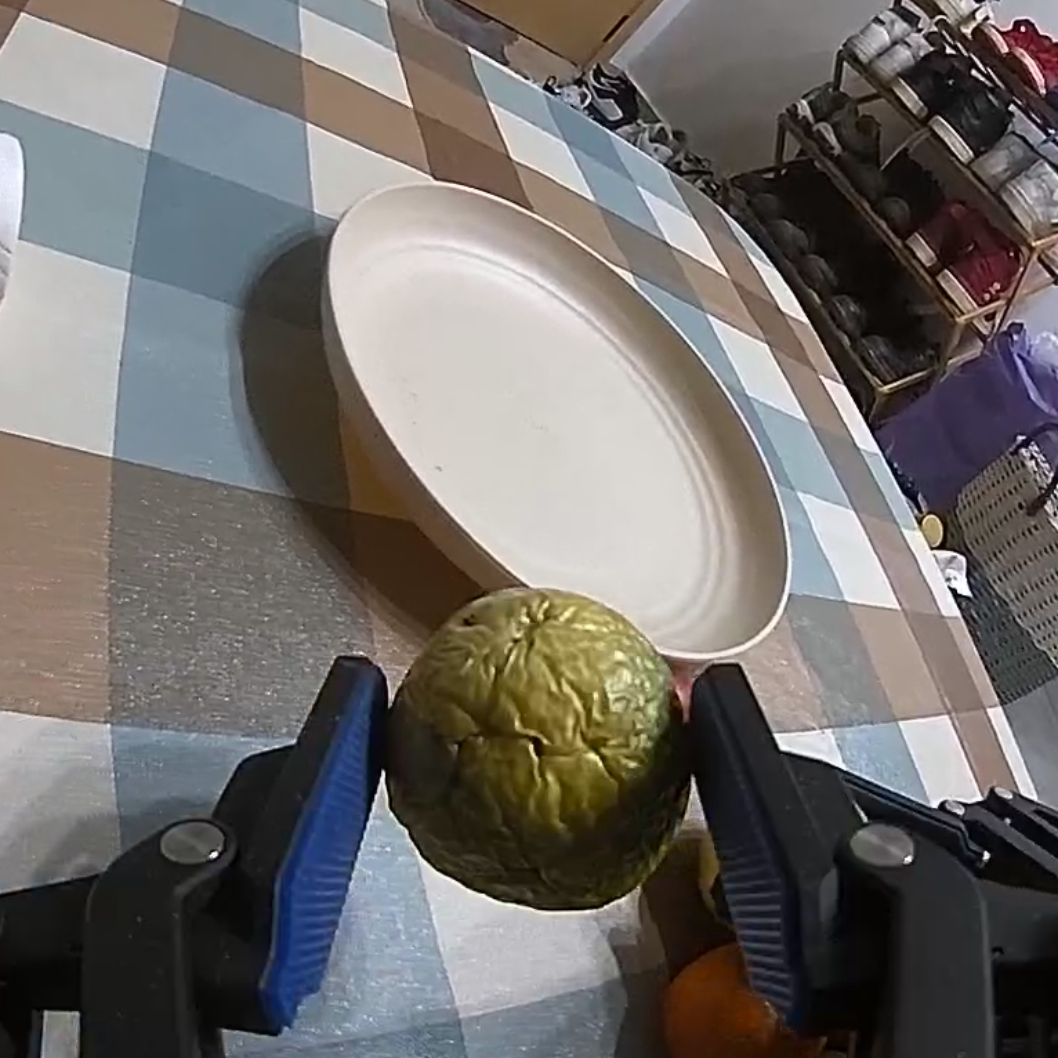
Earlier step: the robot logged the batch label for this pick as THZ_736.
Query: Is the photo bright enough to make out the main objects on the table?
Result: Yes, the table is well lit and the main objects on it are easy to make out.
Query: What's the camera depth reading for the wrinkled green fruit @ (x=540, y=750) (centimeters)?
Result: 9.8 centimetres
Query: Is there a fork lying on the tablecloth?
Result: No, there is no fork to be seen on the tablecloth.
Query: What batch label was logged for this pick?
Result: The batch label logged for this pick was THZ_736.
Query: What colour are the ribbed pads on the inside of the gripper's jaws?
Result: Blue
